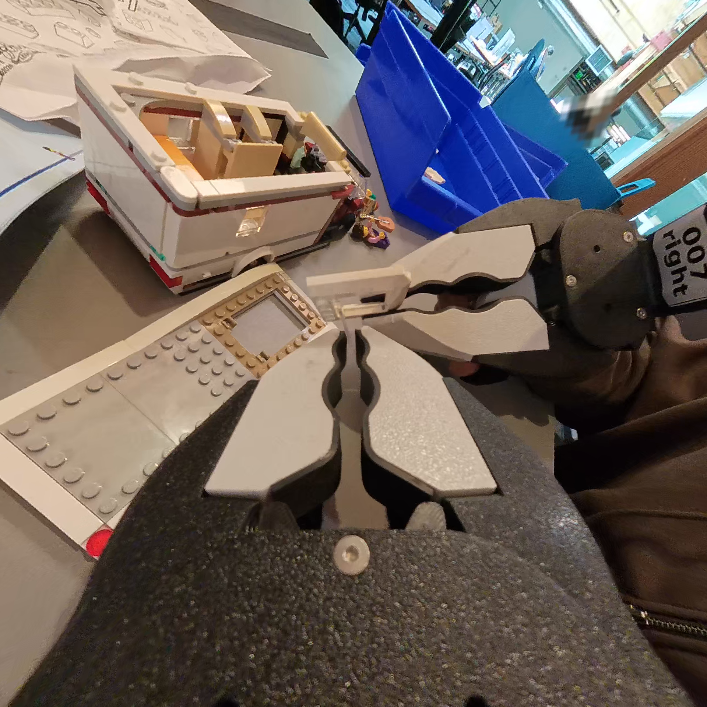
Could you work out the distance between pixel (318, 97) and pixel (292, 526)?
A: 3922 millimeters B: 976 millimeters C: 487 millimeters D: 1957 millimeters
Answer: C
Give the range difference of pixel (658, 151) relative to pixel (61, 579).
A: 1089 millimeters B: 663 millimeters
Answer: A
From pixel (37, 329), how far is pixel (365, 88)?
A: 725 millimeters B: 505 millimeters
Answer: B
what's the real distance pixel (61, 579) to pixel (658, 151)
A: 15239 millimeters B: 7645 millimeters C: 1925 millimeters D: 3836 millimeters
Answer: C
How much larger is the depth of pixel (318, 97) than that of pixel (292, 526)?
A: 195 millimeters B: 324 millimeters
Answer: B
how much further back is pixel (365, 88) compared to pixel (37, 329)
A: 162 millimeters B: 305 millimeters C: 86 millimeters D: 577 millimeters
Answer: B
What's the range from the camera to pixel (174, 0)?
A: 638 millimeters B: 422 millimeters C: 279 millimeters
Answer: C
